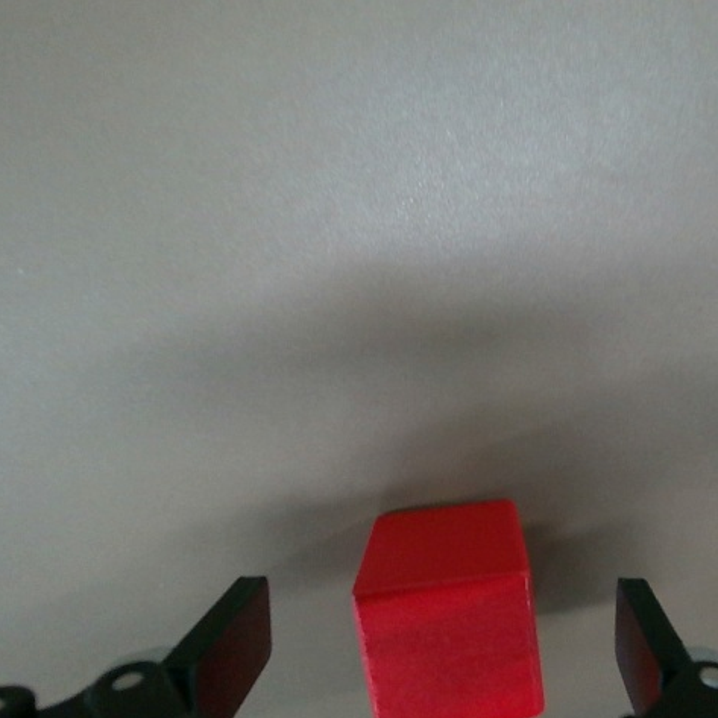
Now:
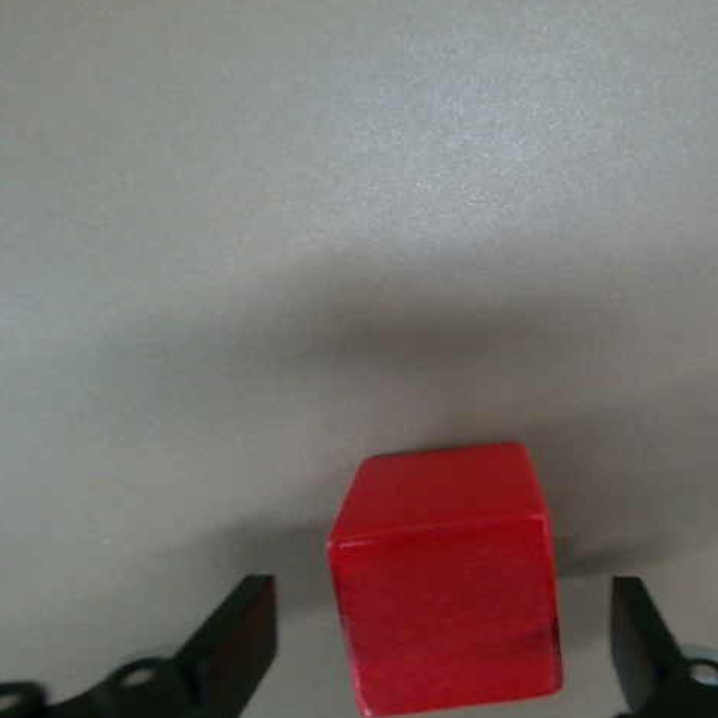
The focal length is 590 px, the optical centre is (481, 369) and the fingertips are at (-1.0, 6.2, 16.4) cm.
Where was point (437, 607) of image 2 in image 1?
[440, 647]
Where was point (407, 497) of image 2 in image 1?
[415, 554]
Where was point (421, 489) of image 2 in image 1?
[427, 547]
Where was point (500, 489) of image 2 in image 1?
[492, 549]
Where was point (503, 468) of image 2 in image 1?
[495, 527]
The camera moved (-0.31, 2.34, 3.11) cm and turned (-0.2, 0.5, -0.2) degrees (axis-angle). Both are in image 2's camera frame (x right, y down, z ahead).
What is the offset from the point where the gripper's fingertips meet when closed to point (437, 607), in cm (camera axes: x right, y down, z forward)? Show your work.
Match in image 1: (440, 647)
Lens distortion: small
With the camera's turn undone = (440, 647) rotated by (0.2, -0.5, 0.2) degrees = (434, 645)
Disparity in y = 645 - 607 = 38 px
Pixels from centre = 645 - 369 = 276 px
Depth = (focal length × move down - pixels from centre × move ahead) / disparity = (590 × 2.34 - 276 × 3.11) / 38 = (1380.6 - 858.36) / 38 = 522.24 / 38 = 13.7 cm
Right of the camera = (x - centre x) × depth / focal length = (437 - 481) × 13.7 / 590 = -1.0 cm
Down from the camera = (y - centre y) × depth / focal length = (607 - 369) × 13.7 / 590 = 5.5 cm
From the fingertips = (right, down, depth) - fingertips = (-1.0, 5.5, 13.7) - (-1.0, 6.2, 16.4) = (0.0, -0.7, -2.7) cm
Between the fingers? maybe
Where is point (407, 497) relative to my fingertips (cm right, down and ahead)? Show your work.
Match in image 1: (415, 554)
Lens distortion: small
With the camera's turn undone = (415, 554) rotated by (0.2, -0.5, 0.2) degrees = (409, 552)
Disparity in y = 552 - 497 = 55 px
Pixels from centre = 552 - 369 = 183 px
Depth = (focal length × move down - pixels from centre × move ahead) / disparity = (590 × 2.34 - 183 × 3.11) / 55 = (1380.6 - 569.13) / 55 = 811.47 / 55 = 14.8 cm
Right of the camera = (x - centre x) × depth / focal length = (407 - 481) × 14.8 / 590 = -1.9 cm
Down from the camera = (y - centre y) × depth / focal length = (497 - 369) × 14.8 / 590 = 3.2 cm
From the fingertips = (right, down, depth) - fingertips = (-1.9, 3.2, 14.8) - (-1.0, 6.2, 16.4) = (-0.9, -3.0, -1.6) cm
Between the fingers? no
